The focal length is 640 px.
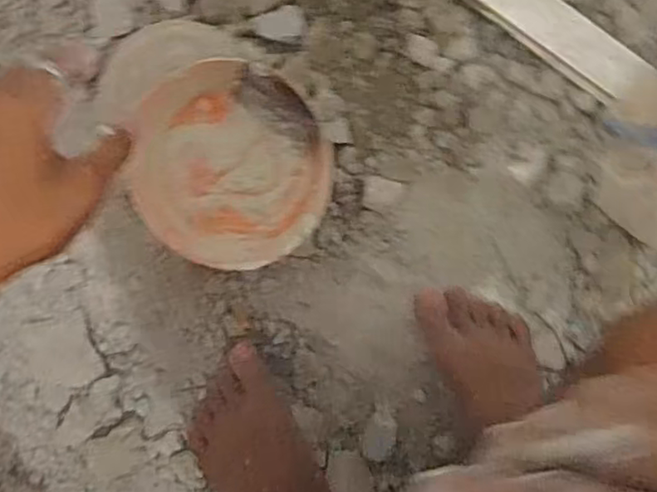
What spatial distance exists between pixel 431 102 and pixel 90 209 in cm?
36.0

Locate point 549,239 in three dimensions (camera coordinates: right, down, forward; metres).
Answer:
(0.225, -0.007, 0.631)

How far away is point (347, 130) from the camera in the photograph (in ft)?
2.00

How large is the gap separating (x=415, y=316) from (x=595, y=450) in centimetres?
46.1

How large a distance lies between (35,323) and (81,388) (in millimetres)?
75

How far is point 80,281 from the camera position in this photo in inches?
24.94

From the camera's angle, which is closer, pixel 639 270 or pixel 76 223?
pixel 76 223

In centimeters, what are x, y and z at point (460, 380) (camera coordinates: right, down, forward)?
(13.7, 13.7, 65.2)

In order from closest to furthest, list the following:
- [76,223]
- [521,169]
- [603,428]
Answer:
1. [603,428]
2. [76,223]
3. [521,169]

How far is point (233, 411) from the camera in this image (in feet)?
2.13

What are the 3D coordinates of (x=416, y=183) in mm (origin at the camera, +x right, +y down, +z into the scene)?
(91, -64, 641)

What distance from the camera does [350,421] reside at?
2.164 feet

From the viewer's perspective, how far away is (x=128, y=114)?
22.59 inches

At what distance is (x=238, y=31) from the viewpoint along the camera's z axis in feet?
1.94

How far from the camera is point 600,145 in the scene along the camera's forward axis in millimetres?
596

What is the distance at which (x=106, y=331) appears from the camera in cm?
64.8

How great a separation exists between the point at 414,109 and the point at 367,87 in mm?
50

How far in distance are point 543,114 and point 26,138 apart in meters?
0.46

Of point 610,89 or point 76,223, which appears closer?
point 76,223

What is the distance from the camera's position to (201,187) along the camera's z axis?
603 mm

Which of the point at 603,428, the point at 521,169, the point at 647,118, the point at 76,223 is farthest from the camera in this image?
the point at 521,169

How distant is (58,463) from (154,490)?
0.308 feet

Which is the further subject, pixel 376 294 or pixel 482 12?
pixel 376 294
